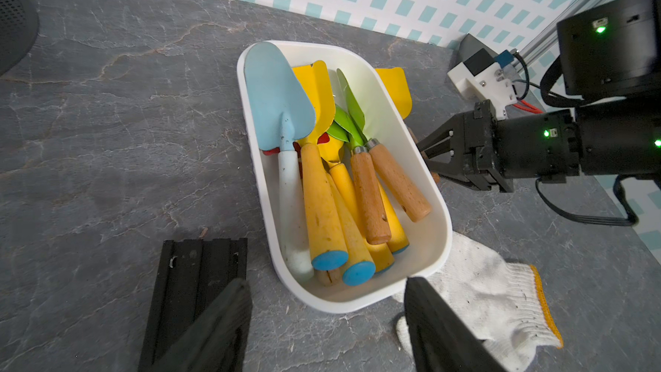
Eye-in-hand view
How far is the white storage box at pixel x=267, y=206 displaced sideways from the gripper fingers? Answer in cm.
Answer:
left 3.9cm
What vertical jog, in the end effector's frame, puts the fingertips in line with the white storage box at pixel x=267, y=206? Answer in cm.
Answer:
down 2.2cm
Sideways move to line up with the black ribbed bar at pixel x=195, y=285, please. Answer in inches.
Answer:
left 3.6in
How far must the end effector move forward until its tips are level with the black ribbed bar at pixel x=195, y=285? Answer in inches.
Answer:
2.1in
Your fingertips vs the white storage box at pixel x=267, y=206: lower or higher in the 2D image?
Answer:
lower
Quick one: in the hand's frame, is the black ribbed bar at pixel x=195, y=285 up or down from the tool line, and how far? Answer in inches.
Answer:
down 2.7in
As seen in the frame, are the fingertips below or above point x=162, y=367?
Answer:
above
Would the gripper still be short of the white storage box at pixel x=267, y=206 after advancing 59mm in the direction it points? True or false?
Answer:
true
